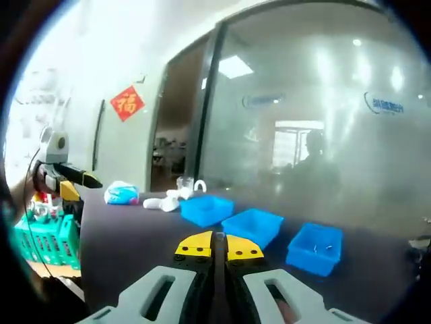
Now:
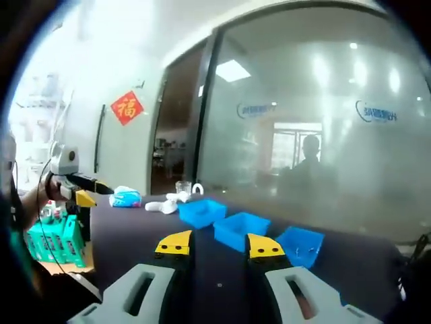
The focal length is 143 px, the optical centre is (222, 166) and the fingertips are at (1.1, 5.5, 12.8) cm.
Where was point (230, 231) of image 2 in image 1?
[240, 229]
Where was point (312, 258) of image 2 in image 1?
[336, 256]
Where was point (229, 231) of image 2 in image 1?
[239, 230]
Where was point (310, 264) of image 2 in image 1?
[334, 262]
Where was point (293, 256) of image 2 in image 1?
[313, 254]
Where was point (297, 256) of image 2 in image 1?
[316, 255]
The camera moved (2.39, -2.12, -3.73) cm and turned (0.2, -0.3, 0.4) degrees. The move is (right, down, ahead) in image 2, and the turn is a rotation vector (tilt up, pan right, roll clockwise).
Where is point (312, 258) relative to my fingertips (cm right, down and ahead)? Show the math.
Same point in image 1: (336, 256)
Lens distortion: too large to triangulate
Depth by eye ~ 22.1 cm
Right of the camera ~ 19.9 cm
Down from the camera ~ 20.5 cm
From the fingertips = (right, down, depth) - fingertips = (19.9, 20.5, 22.1) - (1.1, 5.5, 12.8) = (18.8, 15.0, 9.3) cm
Between the fingers? no
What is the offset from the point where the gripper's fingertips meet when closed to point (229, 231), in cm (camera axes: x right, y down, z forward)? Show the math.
Same point in image 1: (239, 230)
Lens distortion: too large to triangulate
Depth by eye ~ 35.7 cm
Right of the camera ~ 1.7 cm
Down from the camera ~ 17.5 cm
From the fingertips = (right, down, depth) - fingertips = (1.7, 17.5, 35.7) - (1.1, 5.5, 12.8) = (0.6, 12.0, 22.9) cm
Between the fingers? no
